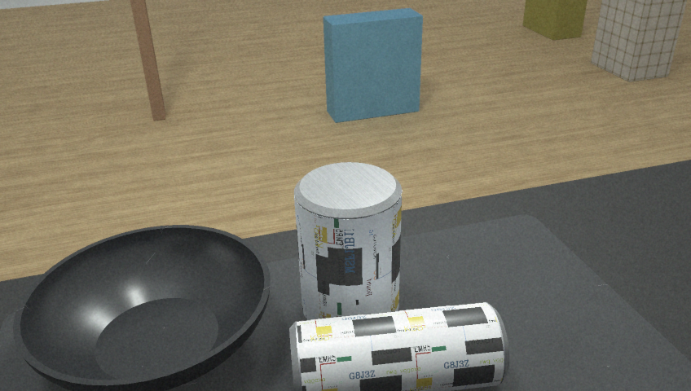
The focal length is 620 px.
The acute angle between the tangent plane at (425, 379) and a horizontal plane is 85°.
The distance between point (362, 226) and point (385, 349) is 7.8 cm.
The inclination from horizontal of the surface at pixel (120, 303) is 32°.
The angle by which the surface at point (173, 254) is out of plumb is 41°.
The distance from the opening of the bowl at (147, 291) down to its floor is 4.1 cm.
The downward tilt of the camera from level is 30°.
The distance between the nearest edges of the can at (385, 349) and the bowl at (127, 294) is 2.1 cm.
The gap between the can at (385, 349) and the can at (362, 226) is 1.5 cm.
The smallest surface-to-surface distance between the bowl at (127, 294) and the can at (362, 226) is 2.2 cm.
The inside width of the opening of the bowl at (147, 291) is 16.0 cm.
